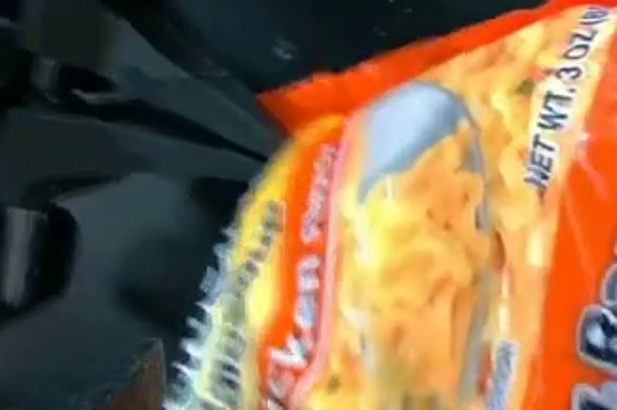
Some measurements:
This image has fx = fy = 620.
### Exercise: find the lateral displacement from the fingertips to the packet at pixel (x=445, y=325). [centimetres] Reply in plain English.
Around 1 cm right.

